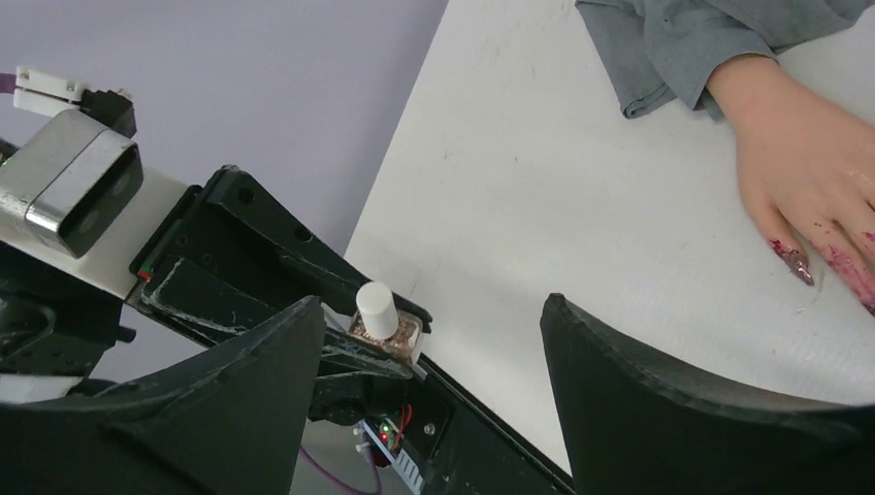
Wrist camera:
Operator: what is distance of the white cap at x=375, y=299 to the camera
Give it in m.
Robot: The depth is 0.202 metres.
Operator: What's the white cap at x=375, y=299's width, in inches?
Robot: Close to 0.6 inches.
